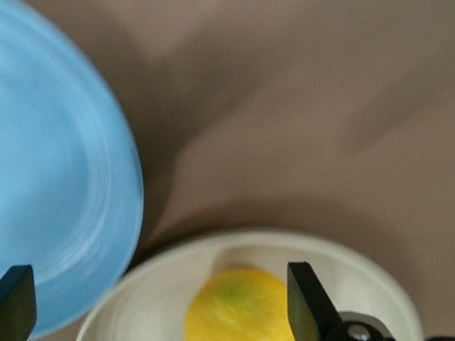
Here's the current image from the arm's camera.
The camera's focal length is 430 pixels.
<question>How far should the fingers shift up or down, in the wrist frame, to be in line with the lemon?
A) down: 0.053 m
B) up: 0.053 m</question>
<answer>A</answer>
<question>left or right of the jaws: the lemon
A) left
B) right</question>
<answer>B</answer>
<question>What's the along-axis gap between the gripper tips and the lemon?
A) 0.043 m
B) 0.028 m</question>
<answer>A</answer>
